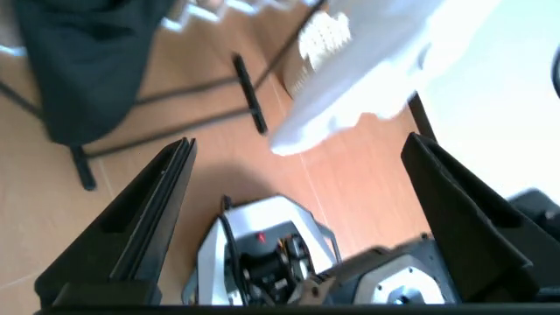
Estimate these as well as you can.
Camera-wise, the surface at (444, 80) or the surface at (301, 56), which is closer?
The surface at (301, 56)
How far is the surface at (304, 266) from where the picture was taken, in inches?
42.9 inches
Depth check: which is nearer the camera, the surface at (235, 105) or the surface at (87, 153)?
The surface at (87, 153)
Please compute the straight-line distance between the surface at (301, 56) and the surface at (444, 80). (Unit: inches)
32.2 inches
